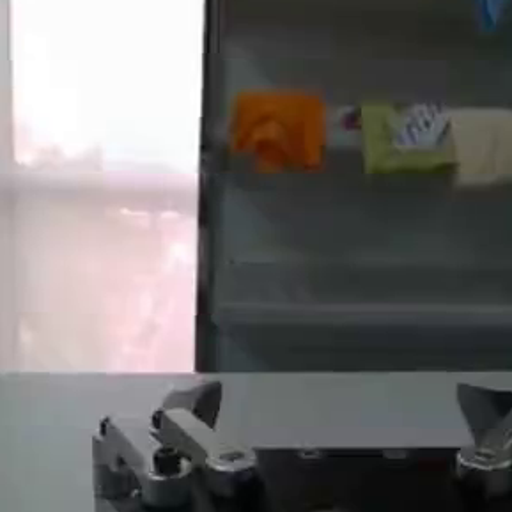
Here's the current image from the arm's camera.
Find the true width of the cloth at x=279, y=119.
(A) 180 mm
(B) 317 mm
(A) 180 mm

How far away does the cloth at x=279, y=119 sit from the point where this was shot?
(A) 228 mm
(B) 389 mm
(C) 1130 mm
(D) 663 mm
(C) 1130 mm

